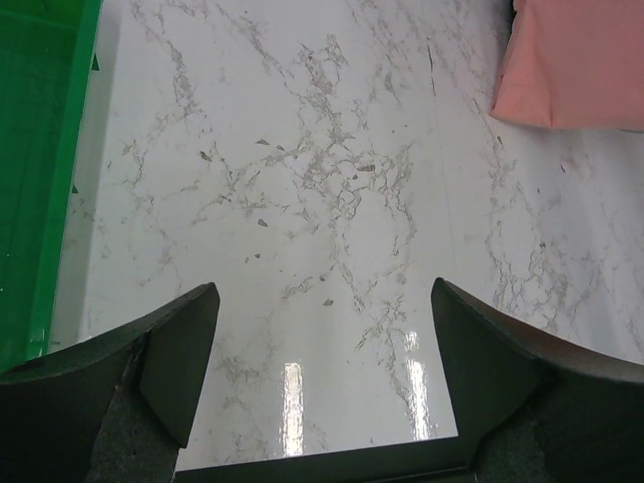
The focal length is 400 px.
Q1. Can you tell me the distance from the gripper's fingers to the green tray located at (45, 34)?
(A) 870 mm
(B) 398 mm
A1. (B)

